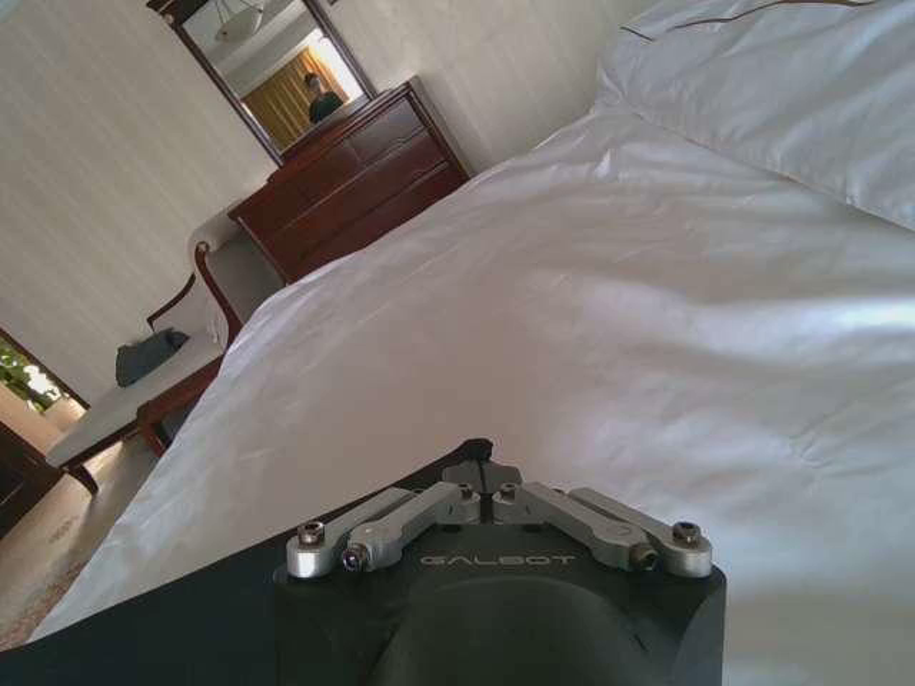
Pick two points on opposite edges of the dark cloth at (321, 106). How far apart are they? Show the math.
Physical size ~ 18.9 cm
Edges: (309, 116), (337, 96)
Size in the image = sqrt((337 - 309)**2 + (116 - 96)**2) = 34 px
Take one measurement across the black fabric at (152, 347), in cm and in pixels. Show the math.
Physical size ~ 42.9 cm
Edges: (116, 371), (176, 332)
Size in the image = sqrt((176 - 116)**2 + (371 - 332)**2) = 72 px
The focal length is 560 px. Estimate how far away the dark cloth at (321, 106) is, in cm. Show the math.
Distance = focal length * physical size / size in the image = 560 * 18.9 / 34 = 311.3 cm
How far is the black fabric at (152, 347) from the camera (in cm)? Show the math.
Distance = focal length * physical size / size in the image = 560 * 42.9 / 72 = 333.7 cm
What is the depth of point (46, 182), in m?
3.315
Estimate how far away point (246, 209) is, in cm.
290.0
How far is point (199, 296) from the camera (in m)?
3.525
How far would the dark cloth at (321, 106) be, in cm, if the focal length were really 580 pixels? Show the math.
Distance = focal length * physical size / size in the image = 580 * 18.9 / 34 = 322.4 cm
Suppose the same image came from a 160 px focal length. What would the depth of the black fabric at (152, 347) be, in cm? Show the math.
Distance = focal length * physical size / size in the image = 160 * 42.9 / 72 = 95.3 cm
